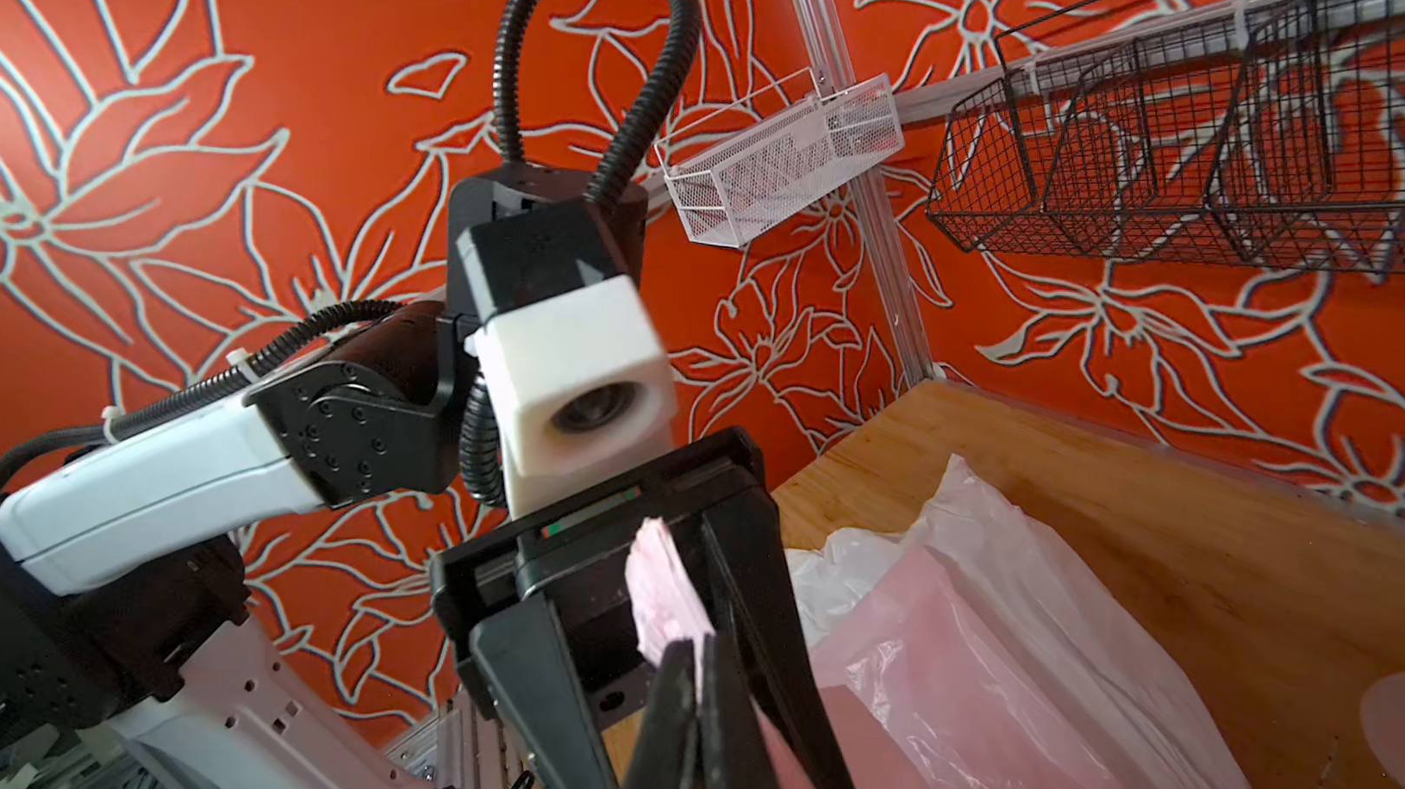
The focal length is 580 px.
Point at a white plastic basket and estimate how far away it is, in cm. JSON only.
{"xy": [773, 168], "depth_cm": 64.7}
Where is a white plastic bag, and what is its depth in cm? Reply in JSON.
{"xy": [980, 605], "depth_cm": 48.7}
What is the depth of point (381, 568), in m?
0.678
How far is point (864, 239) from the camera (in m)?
0.898
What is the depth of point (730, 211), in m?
0.616
